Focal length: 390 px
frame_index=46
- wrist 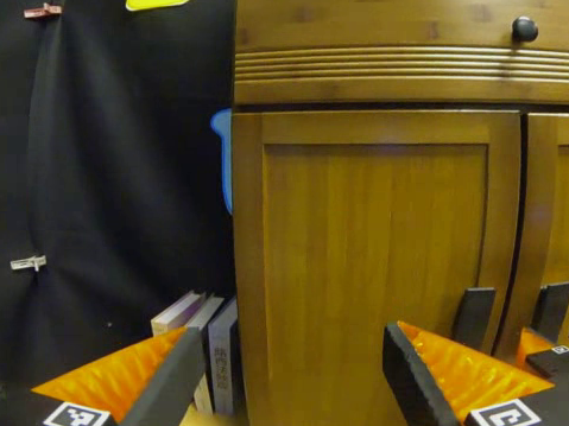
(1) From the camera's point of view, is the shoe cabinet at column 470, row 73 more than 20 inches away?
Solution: no
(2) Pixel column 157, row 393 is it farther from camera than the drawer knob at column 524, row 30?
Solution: no
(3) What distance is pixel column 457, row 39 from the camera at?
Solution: approx. 11.5 inches
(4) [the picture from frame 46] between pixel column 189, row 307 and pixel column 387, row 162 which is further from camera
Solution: pixel column 189, row 307
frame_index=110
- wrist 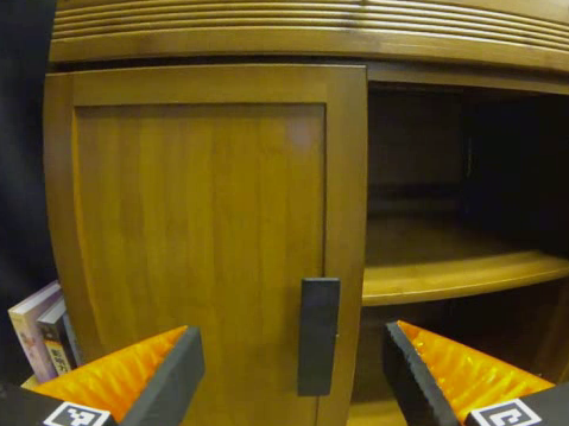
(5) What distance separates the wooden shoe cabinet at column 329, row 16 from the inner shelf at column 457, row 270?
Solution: approx. 12.7 inches
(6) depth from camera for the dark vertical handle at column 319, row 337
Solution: approx. 11.9 inches
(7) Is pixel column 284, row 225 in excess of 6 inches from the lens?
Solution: yes
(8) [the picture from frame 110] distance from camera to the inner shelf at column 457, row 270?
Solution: approx. 15.3 inches
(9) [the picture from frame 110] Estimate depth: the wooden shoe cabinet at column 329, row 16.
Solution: approx. 10.4 inches
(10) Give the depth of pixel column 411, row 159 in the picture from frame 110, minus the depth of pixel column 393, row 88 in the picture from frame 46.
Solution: 13.4 inches
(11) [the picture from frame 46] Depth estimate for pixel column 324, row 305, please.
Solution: approx. 15.2 inches
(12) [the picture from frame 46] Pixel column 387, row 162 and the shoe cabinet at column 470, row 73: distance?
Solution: approx. 4.9 inches
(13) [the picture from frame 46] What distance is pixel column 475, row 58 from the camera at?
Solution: approx. 11.5 inches
